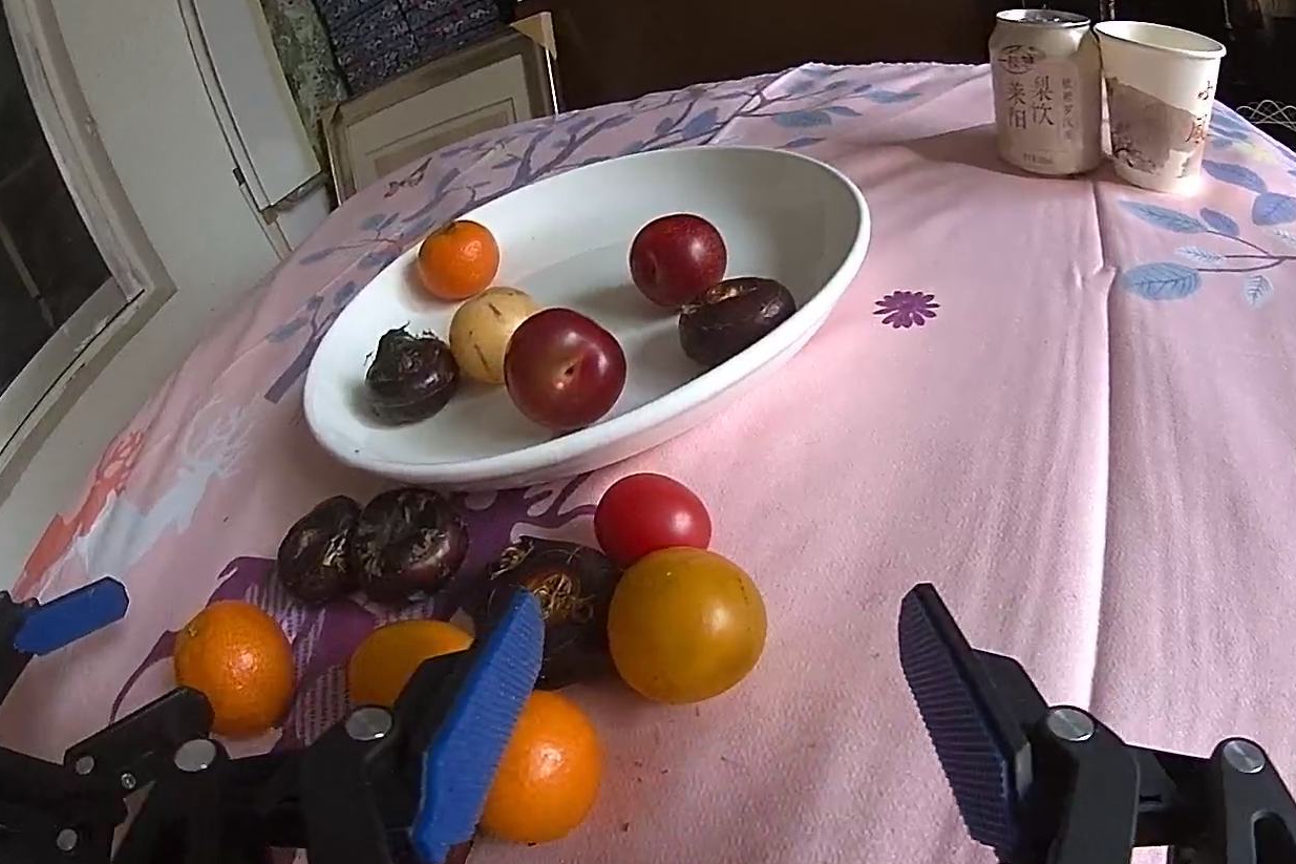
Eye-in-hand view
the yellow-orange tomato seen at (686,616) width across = 36 mm
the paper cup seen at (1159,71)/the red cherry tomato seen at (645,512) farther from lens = The paper cup
